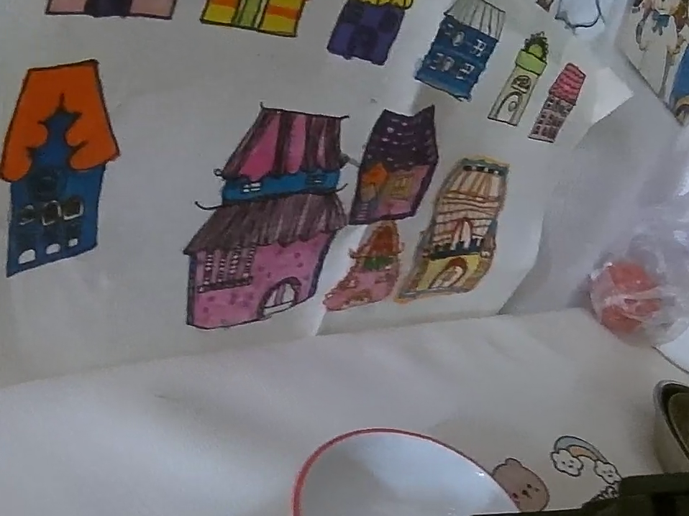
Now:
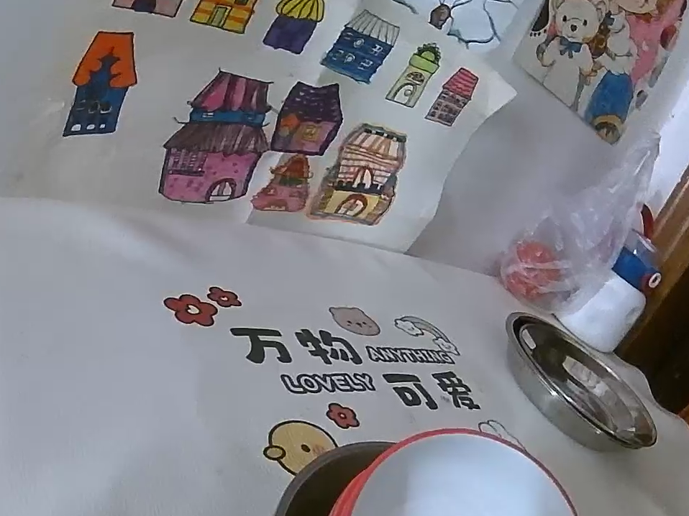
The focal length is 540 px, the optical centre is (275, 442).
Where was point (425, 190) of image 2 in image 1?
[526, 233]
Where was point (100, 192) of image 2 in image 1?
[94, 351]
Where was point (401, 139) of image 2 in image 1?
[503, 171]
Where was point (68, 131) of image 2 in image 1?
[14, 265]
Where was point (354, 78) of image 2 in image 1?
[453, 94]
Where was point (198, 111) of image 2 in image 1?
[234, 183]
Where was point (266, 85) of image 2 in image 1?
[338, 123]
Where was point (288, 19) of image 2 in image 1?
[363, 6]
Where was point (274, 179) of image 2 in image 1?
[355, 265]
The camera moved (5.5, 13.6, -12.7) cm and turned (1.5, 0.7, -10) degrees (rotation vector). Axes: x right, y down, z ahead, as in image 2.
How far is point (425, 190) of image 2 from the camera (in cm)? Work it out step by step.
Match in image 1: (526, 233)
Lens distortion: too large to triangulate
Estimated depth ≈ 47.5 cm
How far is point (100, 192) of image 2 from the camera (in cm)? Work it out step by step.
Match in image 1: (94, 351)
Lens distortion: too large to triangulate
Estimated depth ≈ 35.2 cm
